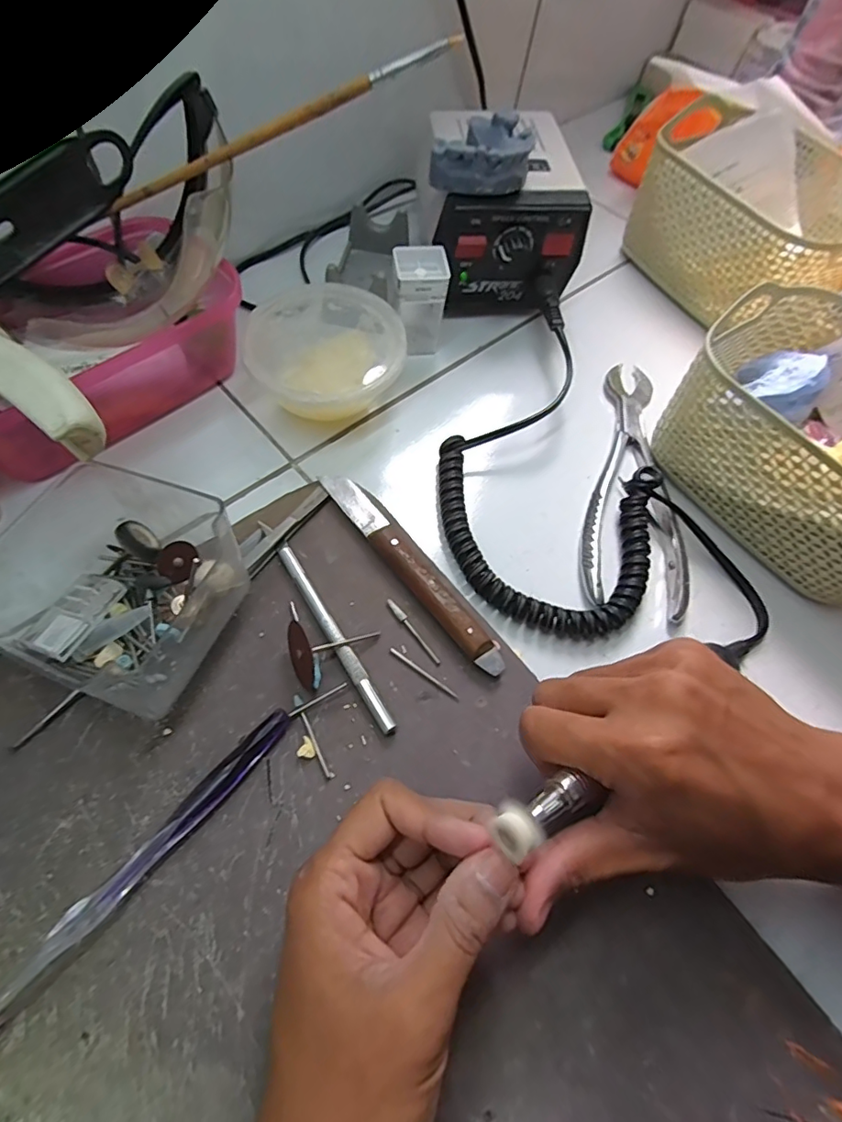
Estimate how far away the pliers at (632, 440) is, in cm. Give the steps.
Opposite edges: (621, 364), (670, 633)
Actual size parallel to the image plane: about 17.5 cm
Size in the image = sqrt((670 - 621)^2 + (633 - 364)^2) = 273 px
Focal length: about 530 px
Distance from the camera = focal length * actual size / size in the image = 530 * 17.5 / 273 = 34.0 cm
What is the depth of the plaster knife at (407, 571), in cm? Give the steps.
Opposite edges: (333, 478), (502, 673)
Actual size parallel to the image plane: about 14.6 cm
Size in the image = sqrt((502 - 333)^2 + (673 - 478)^2) = 258 px
Distance from the camera = focal length * actual size / size in the image = 530 * 14.6 / 258 = 30.0 cm
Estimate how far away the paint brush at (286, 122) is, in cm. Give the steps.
Opposite edges: (110, 211), (464, 35)
Actual size parallel to the image plane: about 20.1 cm
Size in the image = sqrt((464 - 110)^2 + (211 - 35)^2) = 395 px
Distance from the camera = focal length * actual size / size in the image = 530 * 20.1 / 395 = 27.0 cm
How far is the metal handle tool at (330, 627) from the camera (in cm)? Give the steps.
Opposite edges: (281, 544), (392, 735)
Actual size parallel to the image plane: about 11.9 cm
Size in the image = sqrt((392 - 281)^2 + (735 - 544)^2) = 221 px
Distance from the camera = focal length * actual size / size in the image = 530 * 11.9 / 221 = 28.5 cm
